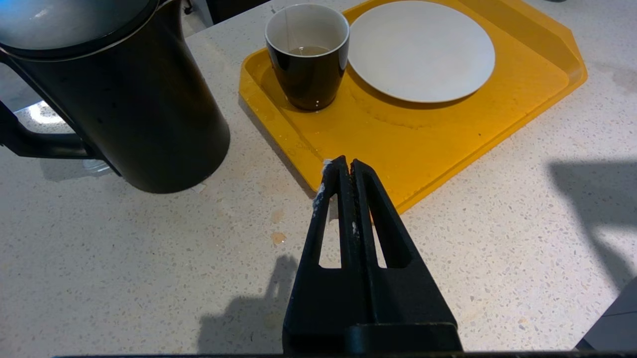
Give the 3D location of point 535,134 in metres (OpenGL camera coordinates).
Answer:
(0.256, 0.056, -0.382)

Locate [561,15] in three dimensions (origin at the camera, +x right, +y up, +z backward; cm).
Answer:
(37.0, 25.4, -49.2)

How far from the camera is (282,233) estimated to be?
0.321 metres

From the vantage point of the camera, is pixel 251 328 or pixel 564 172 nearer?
pixel 251 328

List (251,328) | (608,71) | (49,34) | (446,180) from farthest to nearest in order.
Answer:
(608,71), (446,180), (251,328), (49,34)

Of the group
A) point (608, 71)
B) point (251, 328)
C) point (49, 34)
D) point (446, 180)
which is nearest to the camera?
point (49, 34)

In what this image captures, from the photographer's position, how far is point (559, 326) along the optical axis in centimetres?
28.1

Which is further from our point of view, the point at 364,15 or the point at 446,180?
the point at 364,15

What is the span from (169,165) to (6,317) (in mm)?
192

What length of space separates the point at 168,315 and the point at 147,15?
0.243 metres

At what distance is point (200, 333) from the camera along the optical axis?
0.276 metres

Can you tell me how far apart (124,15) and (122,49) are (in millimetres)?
22

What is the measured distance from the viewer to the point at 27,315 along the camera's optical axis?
0.926 feet

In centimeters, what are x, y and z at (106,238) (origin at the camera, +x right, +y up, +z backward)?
(-21.5, -5.7, -31.9)

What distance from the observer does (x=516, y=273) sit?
0.994 ft

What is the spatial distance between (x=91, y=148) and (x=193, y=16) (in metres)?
1.944

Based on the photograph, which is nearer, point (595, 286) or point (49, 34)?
point (49, 34)

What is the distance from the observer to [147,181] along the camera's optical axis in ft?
1.062

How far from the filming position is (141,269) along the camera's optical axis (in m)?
0.303

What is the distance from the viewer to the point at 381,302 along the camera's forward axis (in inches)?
2.95

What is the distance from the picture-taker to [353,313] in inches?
2.87

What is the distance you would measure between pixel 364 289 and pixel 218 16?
180.8cm

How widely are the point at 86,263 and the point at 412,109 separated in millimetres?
391
